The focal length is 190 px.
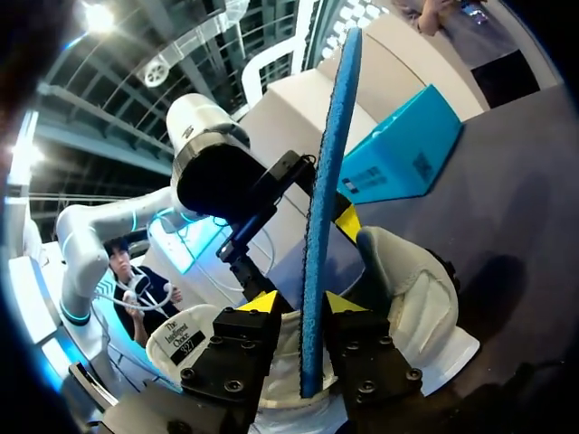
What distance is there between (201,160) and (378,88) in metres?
2.221

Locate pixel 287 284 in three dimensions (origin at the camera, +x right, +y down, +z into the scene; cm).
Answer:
(-4.3, 18.3, 54.2)

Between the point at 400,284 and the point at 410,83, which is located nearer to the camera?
the point at 400,284

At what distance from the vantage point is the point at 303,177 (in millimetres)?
170

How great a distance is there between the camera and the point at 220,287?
1.784 meters

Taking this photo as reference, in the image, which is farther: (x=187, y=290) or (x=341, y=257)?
(x=187, y=290)

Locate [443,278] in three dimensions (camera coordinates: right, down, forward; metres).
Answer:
(0.083, 0.033, 0.086)

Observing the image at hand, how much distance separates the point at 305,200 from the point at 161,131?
5.113 metres

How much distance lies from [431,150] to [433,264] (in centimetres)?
32.9

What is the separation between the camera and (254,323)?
7.6 cm

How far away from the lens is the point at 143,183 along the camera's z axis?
13.961ft

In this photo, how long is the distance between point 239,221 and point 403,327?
0.553 feet

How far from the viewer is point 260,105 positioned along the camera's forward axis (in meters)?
1.547

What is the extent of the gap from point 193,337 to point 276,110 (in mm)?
1822

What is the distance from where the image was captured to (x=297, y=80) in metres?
1.554

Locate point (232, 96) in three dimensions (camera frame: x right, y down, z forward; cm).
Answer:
(-214.1, -392.3, 468.4)

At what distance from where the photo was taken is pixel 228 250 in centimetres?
18.3

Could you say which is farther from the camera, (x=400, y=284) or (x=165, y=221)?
(x=165, y=221)

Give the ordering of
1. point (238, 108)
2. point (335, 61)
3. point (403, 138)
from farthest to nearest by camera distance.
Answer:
point (238, 108)
point (335, 61)
point (403, 138)

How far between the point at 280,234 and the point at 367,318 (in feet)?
6.375

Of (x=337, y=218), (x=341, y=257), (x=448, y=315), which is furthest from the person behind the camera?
(x=341, y=257)

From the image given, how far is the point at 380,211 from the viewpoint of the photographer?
42.4cm

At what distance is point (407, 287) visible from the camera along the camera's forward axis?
0.275 feet
